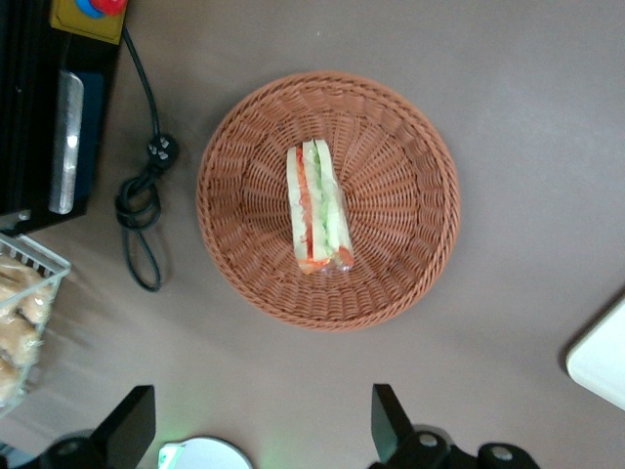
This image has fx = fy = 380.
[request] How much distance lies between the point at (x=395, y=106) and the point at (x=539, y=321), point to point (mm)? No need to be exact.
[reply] 324 mm
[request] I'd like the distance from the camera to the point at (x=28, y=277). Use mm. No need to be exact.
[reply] 539 mm
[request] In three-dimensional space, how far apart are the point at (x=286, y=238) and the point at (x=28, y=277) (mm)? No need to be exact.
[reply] 383 mm
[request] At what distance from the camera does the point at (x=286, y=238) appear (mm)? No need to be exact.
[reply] 481 mm
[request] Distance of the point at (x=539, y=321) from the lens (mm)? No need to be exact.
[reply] 471 mm
